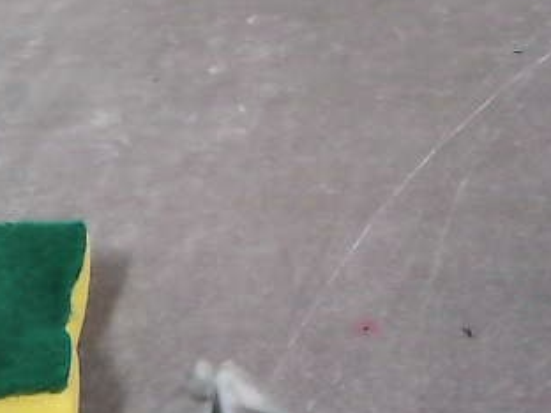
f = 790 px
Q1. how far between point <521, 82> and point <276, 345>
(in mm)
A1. About 240 mm

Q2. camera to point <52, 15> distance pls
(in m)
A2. About 0.641 m

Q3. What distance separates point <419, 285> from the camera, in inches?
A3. About 12.7 in

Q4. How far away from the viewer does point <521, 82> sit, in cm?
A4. About 45.7 cm

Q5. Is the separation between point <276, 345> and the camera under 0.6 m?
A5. Yes

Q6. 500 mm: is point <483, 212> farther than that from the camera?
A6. No

